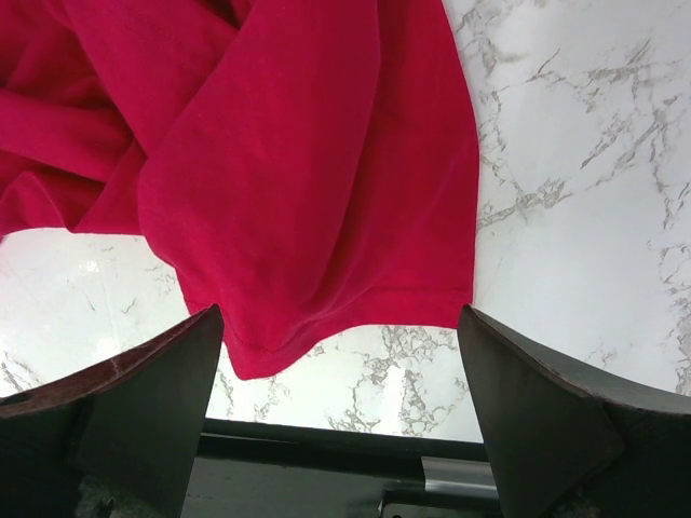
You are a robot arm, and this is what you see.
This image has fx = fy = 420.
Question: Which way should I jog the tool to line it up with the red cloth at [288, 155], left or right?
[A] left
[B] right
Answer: A

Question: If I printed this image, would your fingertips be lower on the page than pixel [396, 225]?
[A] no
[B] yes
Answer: B

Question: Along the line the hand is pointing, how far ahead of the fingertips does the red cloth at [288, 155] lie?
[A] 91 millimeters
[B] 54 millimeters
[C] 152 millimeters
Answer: B

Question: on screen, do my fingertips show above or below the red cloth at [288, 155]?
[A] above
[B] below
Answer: B

